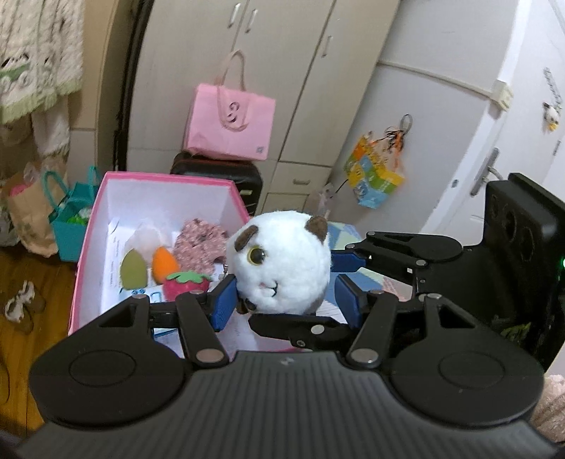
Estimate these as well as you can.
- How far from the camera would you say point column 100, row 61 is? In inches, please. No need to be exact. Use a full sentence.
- From the lens, point column 100, row 61 is about 28 inches away.
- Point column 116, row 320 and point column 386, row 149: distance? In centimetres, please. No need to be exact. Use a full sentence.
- Taking depth into account, point column 116, row 320 and point column 386, row 149 are 109 centimetres apart.
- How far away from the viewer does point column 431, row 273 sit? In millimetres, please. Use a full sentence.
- Measured from the camera, point column 431, row 273 is 150 millimetres away.
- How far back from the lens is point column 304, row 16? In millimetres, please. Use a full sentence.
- The z-distance from the camera to point column 304, row 16 is 823 millimetres.
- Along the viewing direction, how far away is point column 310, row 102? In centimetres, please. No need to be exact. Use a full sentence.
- The camera is separated from point column 310, row 102 by 110 centimetres.
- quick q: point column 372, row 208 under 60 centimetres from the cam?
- no
